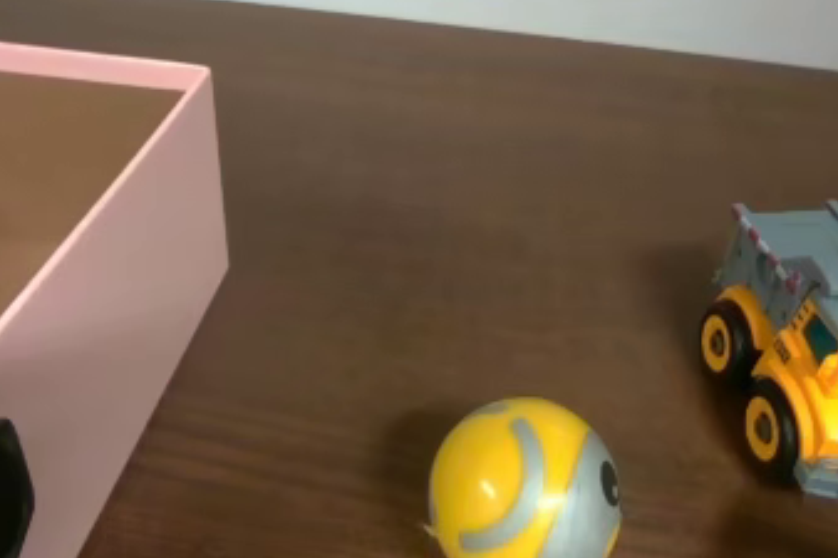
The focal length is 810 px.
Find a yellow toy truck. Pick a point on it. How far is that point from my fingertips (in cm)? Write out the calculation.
Where the fingertips would meet: at (415, 463), depth ≈ 9.5 cm
Yellow toy truck: at (824, 336), depth ≈ 26.6 cm
Ahead = object depth - fingertip depth = 26.6 - 9.5 = 17.1 cm
Right of the fingertips ≈ 13.6 cm
Down from the fingertips ≈ 2.1 cm
Distance = sqrt(ahead^2 + right^2 + down^2) = sqrt(17.1^2 + 13.6^2 + 2.1^2) = 21.9 cm
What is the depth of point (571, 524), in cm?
22.2
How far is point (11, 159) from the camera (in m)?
0.35
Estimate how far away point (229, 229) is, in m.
0.39
